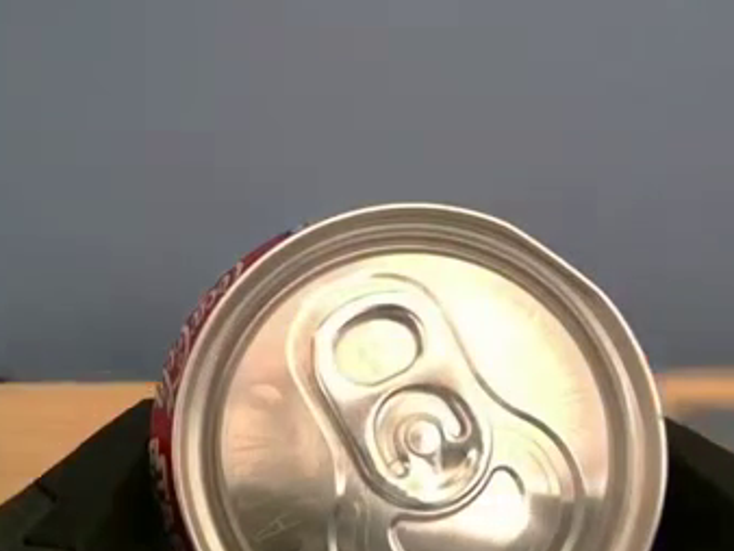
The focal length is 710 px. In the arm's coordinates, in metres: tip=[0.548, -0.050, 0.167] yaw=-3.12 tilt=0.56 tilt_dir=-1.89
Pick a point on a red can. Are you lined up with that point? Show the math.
Red can: at (418, 454)
Where the gripper would land: (395, 436)
Gap right in the image: about -0.009 m (as if seen from straight overhead; perspective puts the point's pixel right of the landing spot)
Gap up in the image: about -0.002 m
Image right, in the arm's axes = (cos(yaw), sin(yaw)) = (cos(-3.12), sin(-3.12)) = (-1.000, -0.022)
Image up, in the arm's axes = (-sin(yaw), cos(yaw)) = (0.022, -1.000)
Move = gap right * image right + gap up * image up = -0.009 * (-1.000, -0.022) + (-0.002) * (0.022, -1.000) = (0.009, 0.002) m
Target = tip + move = (0.548, -0.050) + (0.009, 0.002) = (0.557, -0.048) m
Distance to move = sqrt(0.009^2 + 0.002^2) = 0.009 m
Lined up (within 0.02 m)? 0.009 < 0.02, so yes
